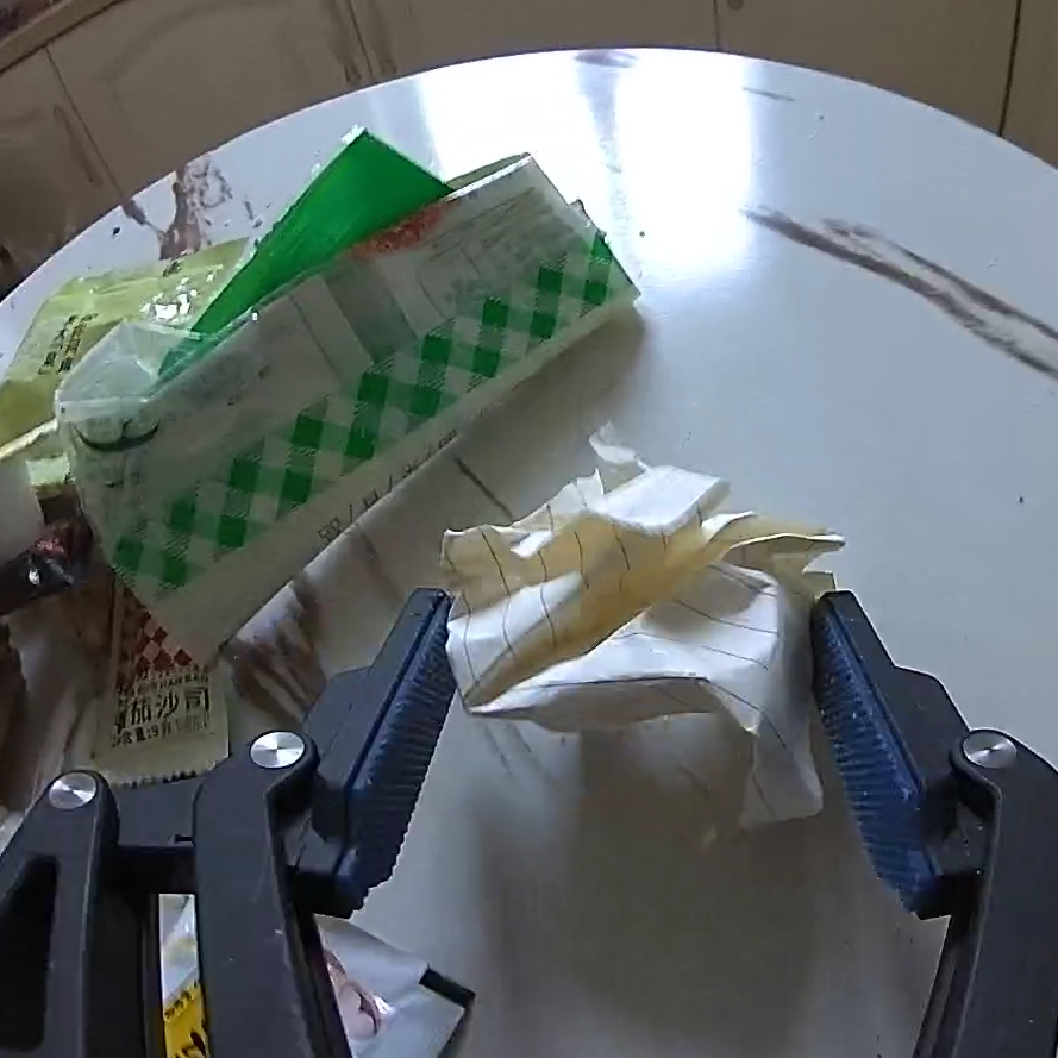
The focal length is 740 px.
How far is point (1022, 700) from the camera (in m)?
0.11
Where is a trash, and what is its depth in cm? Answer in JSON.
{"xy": [624, 603], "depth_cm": 10.4}
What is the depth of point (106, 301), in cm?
15.9
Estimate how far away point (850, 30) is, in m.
0.79
